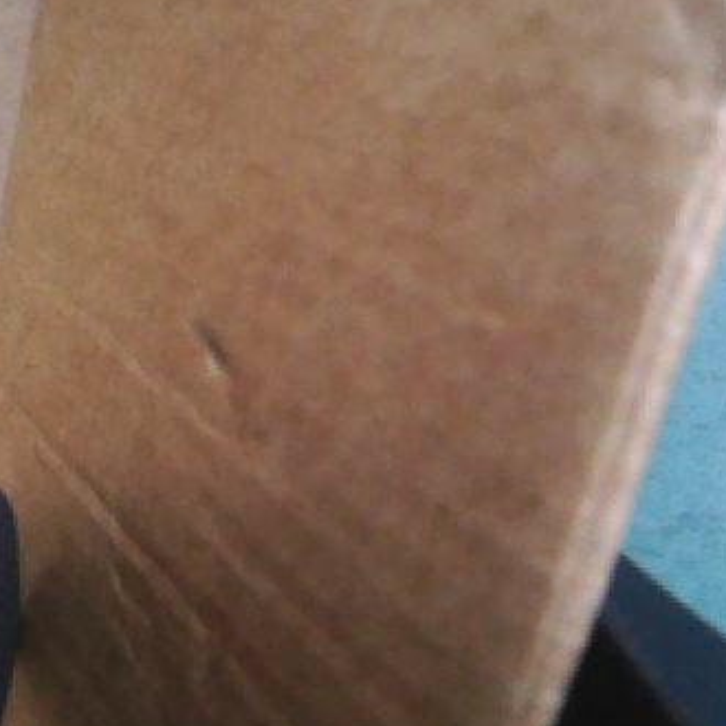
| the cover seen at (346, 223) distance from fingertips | 0.048 m |
